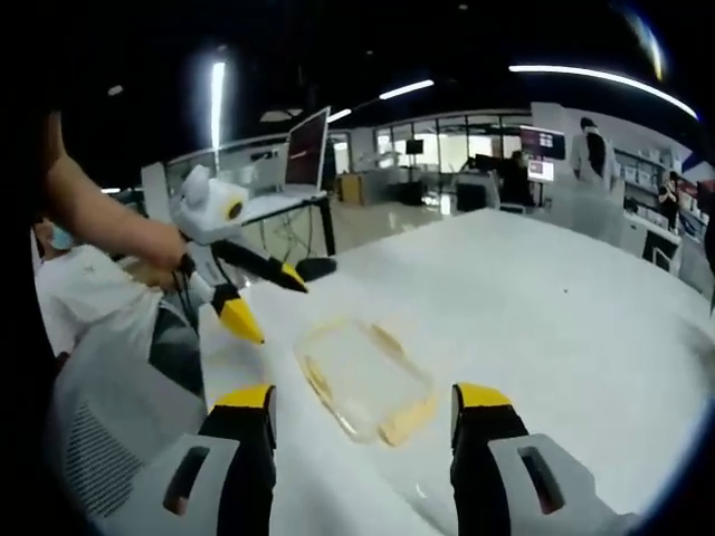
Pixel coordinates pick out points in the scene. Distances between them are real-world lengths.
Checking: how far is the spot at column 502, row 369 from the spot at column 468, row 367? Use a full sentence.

Taking depth into account, the spot at column 502, row 369 and the spot at column 468, row 367 are 4.5 cm apart.

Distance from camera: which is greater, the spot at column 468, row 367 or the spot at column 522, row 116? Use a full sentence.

Between the spot at column 468, row 367 and the spot at column 522, row 116, the object deeper in the scene is the spot at column 522, row 116.

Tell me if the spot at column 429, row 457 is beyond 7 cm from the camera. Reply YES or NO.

YES.

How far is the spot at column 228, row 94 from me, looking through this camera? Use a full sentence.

The spot at column 228, row 94 is at a depth of 275.7 cm.

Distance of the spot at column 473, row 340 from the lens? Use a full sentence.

The depth of the spot at column 473, row 340 is 29.1 cm.

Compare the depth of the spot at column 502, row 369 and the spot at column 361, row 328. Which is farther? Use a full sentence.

Given the spot at column 502, row 369 and the spot at column 361, row 328, the farther one from the lens is the spot at column 361, row 328.

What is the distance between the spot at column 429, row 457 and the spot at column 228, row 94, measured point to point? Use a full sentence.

The actual distance between the spot at column 429, row 457 and the spot at column 228, row 94 is close to 487.1 cm.

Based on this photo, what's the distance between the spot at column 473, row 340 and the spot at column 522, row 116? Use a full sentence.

Between the spot at column 473, row 340 and the spot at column 522, row 116, the distance is 577.6 cm.

